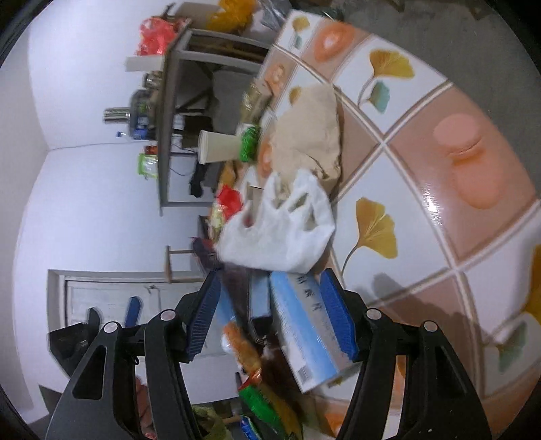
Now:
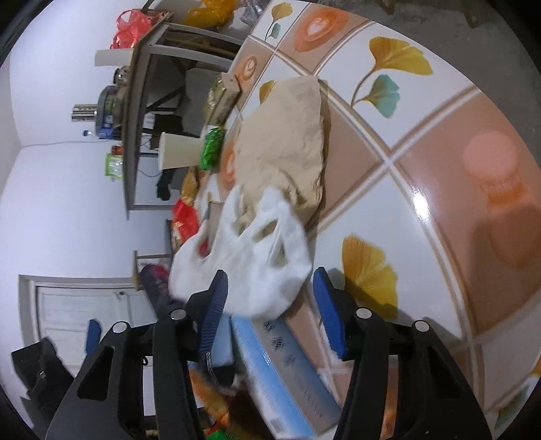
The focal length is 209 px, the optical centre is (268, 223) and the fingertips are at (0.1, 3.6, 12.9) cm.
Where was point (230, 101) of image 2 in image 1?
[264, 103]
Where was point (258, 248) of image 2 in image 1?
[293, 216]
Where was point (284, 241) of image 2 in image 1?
[314, 207]
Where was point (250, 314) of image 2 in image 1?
[287, 268]
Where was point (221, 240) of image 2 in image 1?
[264, 213]
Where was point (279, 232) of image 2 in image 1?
[310, 201]
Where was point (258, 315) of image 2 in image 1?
[293, 269]
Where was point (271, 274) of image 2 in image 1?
[303, 235]
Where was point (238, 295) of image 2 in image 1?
[278, 255]
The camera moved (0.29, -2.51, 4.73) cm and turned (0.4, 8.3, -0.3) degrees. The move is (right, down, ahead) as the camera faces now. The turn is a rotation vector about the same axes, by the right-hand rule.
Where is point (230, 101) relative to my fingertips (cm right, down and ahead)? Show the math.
In image 1: (264, 103)
Lens distortion: too large to triangulate
Estimated depth ≈ 25.6 cm
Right of the camera ≈ -5.3 cm
Down from the camera ≈ -17.2 cm
From the fingertips = (right, down, depth) - fingertips = (-5.3, -17.2, 25.6) - (0.1, 3.6, 12.9) = (-5.4, -20.8, 12.7) cm
Is that point where the fingertips would close? no
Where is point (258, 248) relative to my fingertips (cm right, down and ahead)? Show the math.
In image 1: (293, 216)
Lens distortion: small
Without the rotation = (293, 216) rotated by (-0.4, -8.3, 0.3) degrees = (263, 218)
Shift in y = 218 - 248 = -30 px
Pixels from centre = 218 - 223 = -5 px
Depth = (focal length × move down - pixels from centre × move ahead) / shift = (209 × (-2.51) - (-5) × 4.73) / (-30) = (-524.59 - (-23.65)) / (-30) = -500.94 / (-30) = 16.7 cm
Right of the camera = (x - centre x) × depth / focal length = (258 - 268) × 16.7 / 209 = -0.8 cm
Down from the camera = (y - centre y) × depth / focal length = (248 - 223) × 16.7 / 209 = 2.0 cm
From the fingertips = (right, down, depth) - fingertips = (-0.8, 2.0, 16.7) - (0.1, 3.6, 12.9) = (-0.9, -1.6, 3.8) cm
Is that point where the fingertips would close? no
